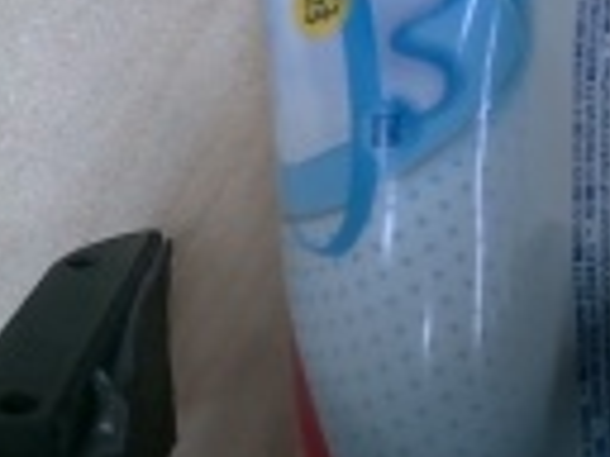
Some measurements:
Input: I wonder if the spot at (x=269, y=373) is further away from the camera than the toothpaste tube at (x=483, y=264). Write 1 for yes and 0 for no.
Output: 1
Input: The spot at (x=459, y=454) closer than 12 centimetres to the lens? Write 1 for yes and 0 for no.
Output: 1
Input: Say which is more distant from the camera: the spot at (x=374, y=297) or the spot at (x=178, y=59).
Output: the spot at (x=178, y=59)
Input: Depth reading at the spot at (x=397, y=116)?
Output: 8.0 centimetres
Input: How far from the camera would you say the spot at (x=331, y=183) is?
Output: 8.2 centimetres
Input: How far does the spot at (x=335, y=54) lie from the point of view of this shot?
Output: 8.2 centimetres
